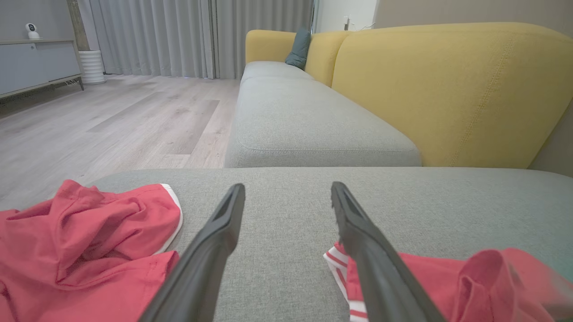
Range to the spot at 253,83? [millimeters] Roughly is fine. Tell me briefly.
Its depth is about 1235 millimetres.
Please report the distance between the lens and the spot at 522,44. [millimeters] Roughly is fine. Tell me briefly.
About 463 millimetres.
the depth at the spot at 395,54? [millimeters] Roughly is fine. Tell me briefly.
Roughly 838 millimetres from the viewpoint.
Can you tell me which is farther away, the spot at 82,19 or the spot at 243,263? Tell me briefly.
The spot at 82,19 is the more distant one.
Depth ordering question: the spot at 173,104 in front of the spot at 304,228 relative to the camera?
no
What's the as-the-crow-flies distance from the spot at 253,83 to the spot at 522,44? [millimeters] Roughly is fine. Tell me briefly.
Just about 1082 millimetres.
